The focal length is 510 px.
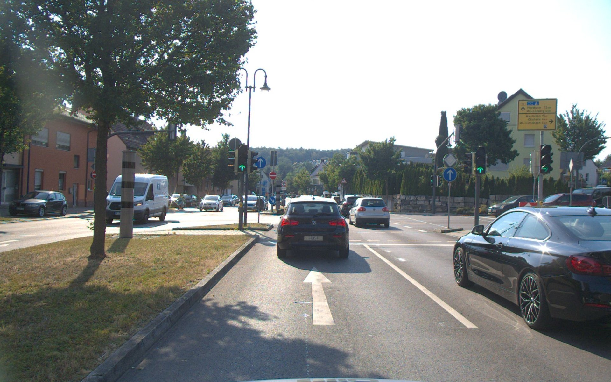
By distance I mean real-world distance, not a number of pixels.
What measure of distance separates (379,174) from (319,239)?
43.7m

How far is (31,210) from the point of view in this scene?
28694 mm

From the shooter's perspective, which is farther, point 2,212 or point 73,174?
point 73,174

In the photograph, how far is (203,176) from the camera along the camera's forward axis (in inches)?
2829

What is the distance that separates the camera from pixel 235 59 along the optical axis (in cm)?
1063

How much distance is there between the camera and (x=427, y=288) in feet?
27.9

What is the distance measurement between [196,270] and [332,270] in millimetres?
2779

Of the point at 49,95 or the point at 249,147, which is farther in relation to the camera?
the point at 249,147

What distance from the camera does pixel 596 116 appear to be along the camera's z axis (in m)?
49.9

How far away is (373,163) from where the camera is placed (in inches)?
2144

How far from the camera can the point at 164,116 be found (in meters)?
12.3

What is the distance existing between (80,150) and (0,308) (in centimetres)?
4150

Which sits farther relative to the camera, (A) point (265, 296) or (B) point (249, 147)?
(B) point (249, 147)

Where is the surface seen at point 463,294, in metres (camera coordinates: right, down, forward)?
(2.41, 1.60, 8.10)

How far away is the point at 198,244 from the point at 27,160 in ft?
90.3

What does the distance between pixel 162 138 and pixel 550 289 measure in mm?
51666

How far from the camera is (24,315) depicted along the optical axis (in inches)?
234

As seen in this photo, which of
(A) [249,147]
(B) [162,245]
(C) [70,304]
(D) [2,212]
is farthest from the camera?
(A) [249,147]

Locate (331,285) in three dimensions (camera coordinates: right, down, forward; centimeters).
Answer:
(35, 158, 870)

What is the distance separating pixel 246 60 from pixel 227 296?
5.37m

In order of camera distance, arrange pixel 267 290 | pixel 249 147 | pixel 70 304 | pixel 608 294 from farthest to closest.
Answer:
pixel 249 147
pixel 267 290
pixel 70 304
pixel 608 294

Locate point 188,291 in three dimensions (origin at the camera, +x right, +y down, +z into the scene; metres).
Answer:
(-1.78, 1.45, 7.51)

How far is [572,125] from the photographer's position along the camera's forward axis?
5101cm
